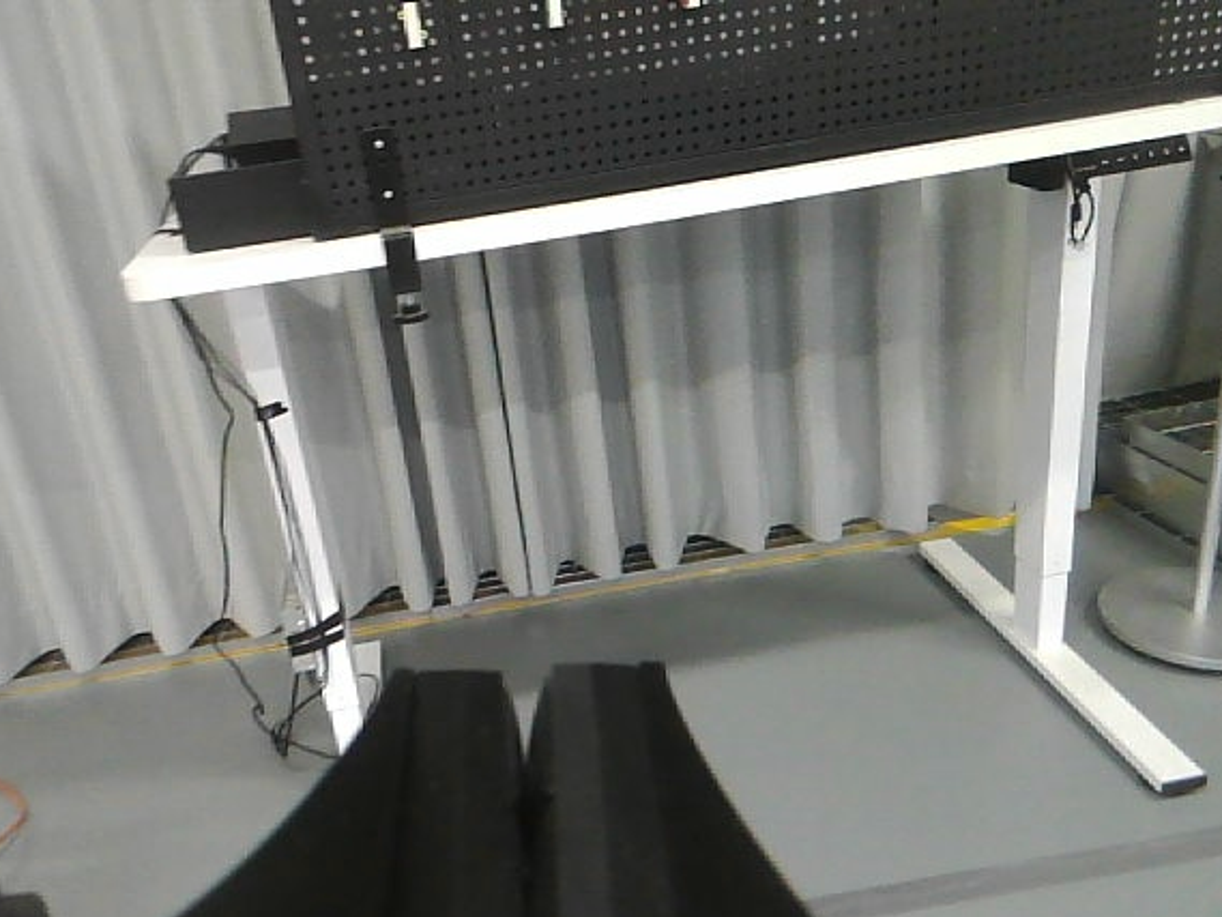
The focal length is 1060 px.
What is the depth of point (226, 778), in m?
1.617
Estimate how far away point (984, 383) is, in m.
1.943
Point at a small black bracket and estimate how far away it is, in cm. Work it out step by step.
Pixel: (374, 140)
Opposite edges: (376, 126), (410, 323)
Size in the image = sqrt((410 - 376)**2 + (323 - 126)**2) = 200 px
True size ~ 18.5 cm
Depth = focal length * true size / size in the image = 1060 * 18.5 / 200 = 98.0 cm
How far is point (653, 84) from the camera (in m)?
1.019
